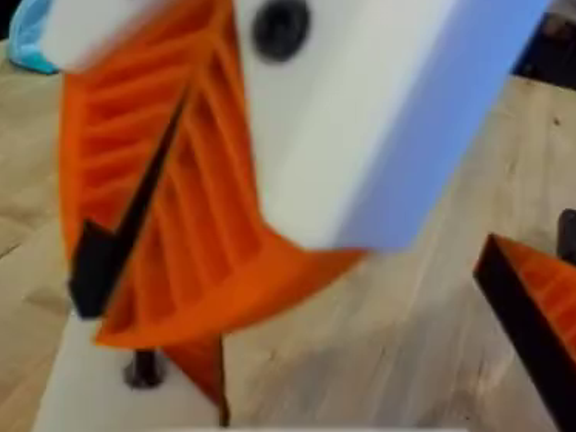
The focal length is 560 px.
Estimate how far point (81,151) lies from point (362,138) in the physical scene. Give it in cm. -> 8.3 centimetres.
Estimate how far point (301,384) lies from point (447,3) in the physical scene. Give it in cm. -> 29.9 centimetres.
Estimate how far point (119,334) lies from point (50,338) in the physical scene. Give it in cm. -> 23.9 centimetres.
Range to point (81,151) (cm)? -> 14.4 centimetres.
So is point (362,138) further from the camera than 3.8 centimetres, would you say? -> Yes.
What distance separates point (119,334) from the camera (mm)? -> 134 millimetres.
